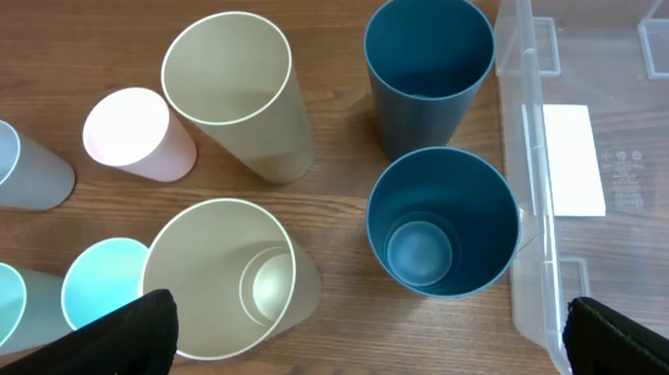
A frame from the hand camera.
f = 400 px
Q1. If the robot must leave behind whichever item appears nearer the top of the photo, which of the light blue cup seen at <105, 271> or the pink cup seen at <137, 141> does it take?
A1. The light blue cup.

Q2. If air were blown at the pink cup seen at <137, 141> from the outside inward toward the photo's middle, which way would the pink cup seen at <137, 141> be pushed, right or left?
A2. Right.

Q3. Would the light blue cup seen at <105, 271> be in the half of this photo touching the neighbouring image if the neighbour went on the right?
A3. No.

